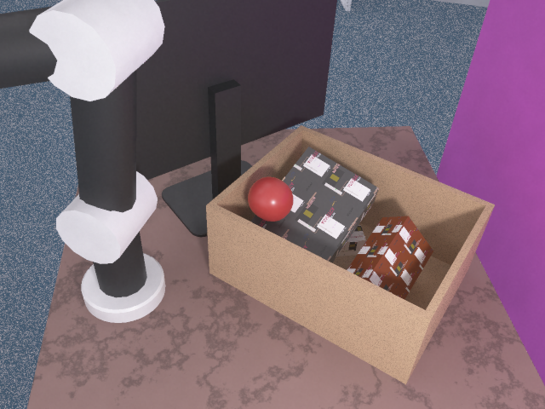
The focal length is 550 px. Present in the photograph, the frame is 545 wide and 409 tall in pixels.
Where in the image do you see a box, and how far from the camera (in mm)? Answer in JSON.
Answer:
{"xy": [392, 256], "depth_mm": 917}

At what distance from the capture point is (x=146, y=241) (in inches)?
42.99

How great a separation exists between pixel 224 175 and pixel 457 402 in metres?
0.592

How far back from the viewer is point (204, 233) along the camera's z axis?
110.1 cm

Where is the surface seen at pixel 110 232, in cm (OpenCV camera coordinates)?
(-23.3, 4.0, 80.2)

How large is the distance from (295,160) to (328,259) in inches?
10.12

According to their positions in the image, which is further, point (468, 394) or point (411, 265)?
point (411, 265)

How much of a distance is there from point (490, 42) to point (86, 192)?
0.952 metres

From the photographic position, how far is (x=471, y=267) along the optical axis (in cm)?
107.5

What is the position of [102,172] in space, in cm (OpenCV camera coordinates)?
(-23.0, -4.3, 75.8)

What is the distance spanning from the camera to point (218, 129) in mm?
1035

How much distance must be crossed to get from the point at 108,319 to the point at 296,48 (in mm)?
605

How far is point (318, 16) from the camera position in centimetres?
105.5

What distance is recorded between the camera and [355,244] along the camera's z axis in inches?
41.74

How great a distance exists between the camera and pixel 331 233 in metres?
0.978

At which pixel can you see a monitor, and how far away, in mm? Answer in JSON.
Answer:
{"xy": [226, 89], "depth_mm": 993}

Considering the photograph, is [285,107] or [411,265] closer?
[411,265]

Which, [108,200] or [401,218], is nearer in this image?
[108,200]

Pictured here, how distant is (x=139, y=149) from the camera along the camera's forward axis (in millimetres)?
987
